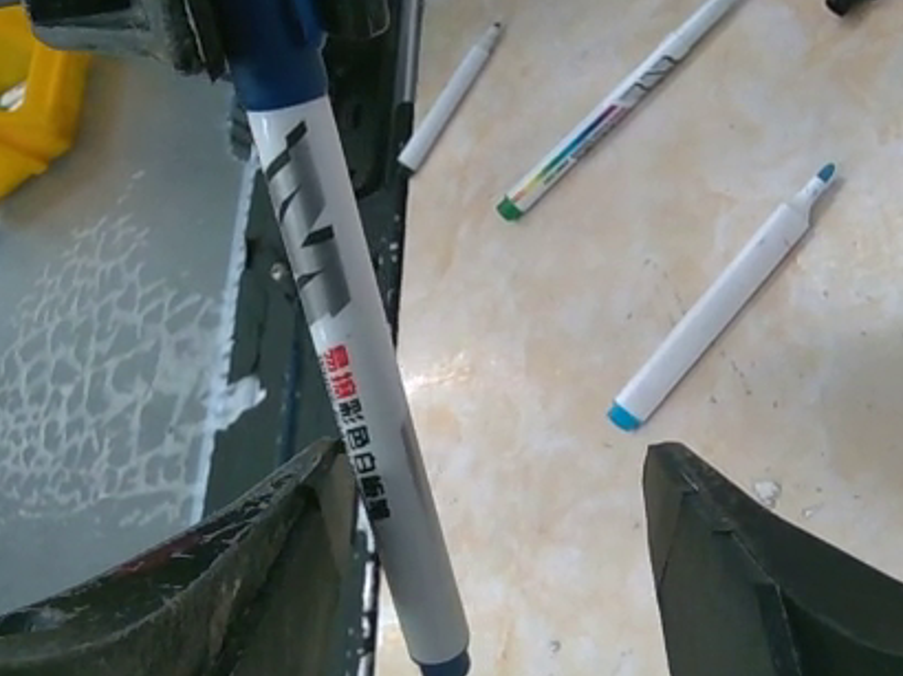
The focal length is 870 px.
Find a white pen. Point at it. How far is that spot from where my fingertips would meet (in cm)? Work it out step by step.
Where the fingertips would meet: at (502, 457), depth: about 14.9 cm
White pen: at (697, 331), depth: about 29.1 cm
Ahead = object depth - fingertip depth = 29.1 - 14.9 = 14.2 cm
Right of the fingertips: about 6.2 cm
Down from the fingertips: about -2.3 cm
Straight-line distance = sqrt(ahead^2 + right^2 + down^2) = sqrt(14.2^2 + 6.2^2 + (-2.3)^2) = 15.7 cm
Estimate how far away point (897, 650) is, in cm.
6.2
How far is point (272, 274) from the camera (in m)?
0.45
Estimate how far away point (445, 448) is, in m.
0.35
